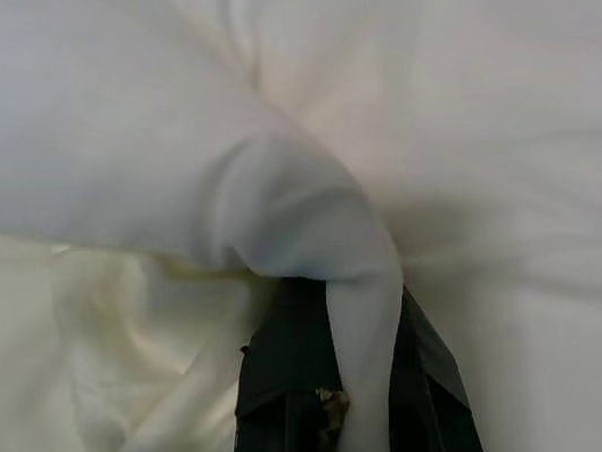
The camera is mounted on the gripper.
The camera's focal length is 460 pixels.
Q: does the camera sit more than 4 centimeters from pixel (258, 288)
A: Yes.
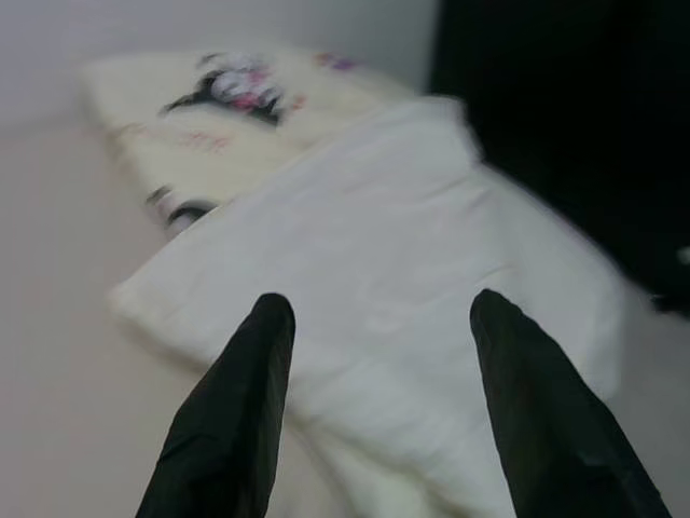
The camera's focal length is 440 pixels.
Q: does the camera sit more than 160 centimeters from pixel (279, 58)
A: No.
